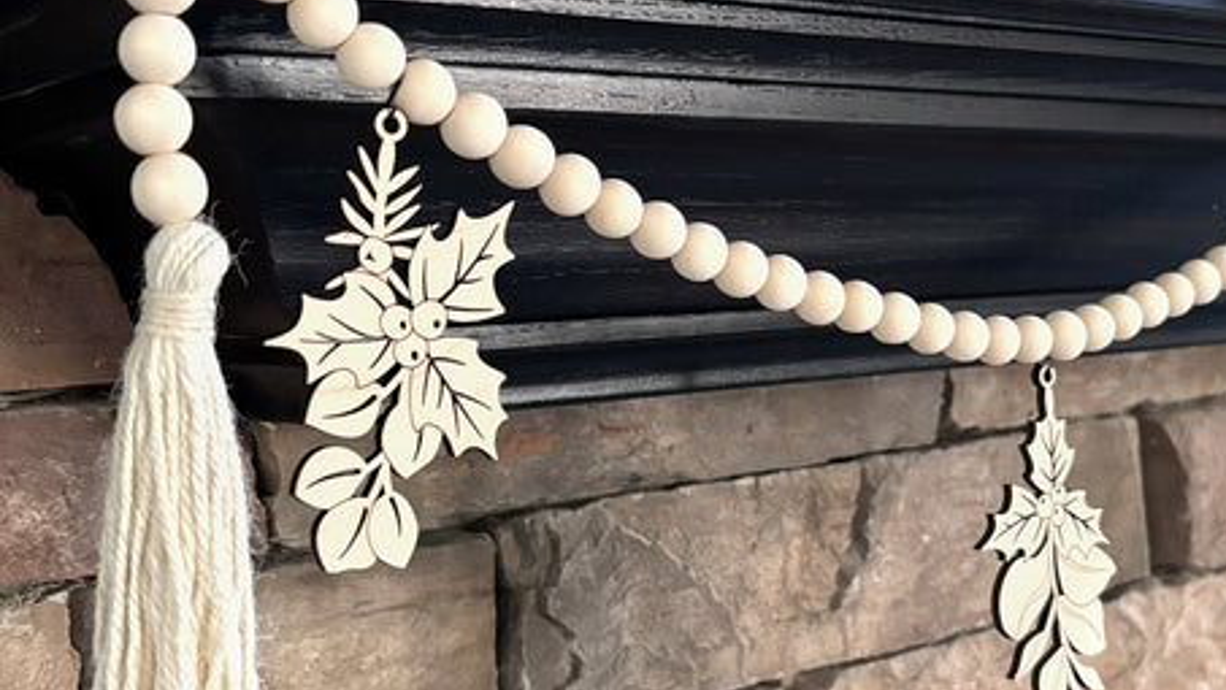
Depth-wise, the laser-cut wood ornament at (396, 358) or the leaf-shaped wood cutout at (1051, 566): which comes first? The laser-cut wood ornament.
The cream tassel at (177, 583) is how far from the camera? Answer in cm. About 51.2 centimetres.
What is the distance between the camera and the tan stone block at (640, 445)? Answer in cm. About 70.9 centimetres.
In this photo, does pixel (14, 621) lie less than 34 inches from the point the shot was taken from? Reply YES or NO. YES.
